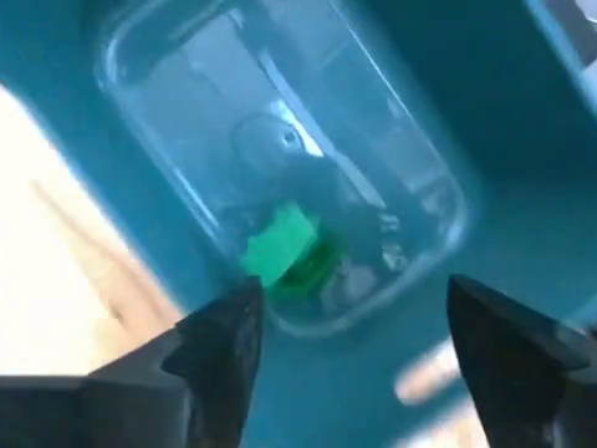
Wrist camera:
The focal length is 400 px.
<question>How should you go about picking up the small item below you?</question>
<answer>Grip opposite sides gently, avoiding the nearby walls</answer>
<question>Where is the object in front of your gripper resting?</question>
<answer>On the floor of a teal plastic bin</answer>
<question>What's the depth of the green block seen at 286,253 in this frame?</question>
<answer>19.6 cm</answer>
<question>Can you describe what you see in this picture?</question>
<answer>A blurry view down past two dark gripper fingers shows a teal bin with a small green block inside, near one end.</answer>
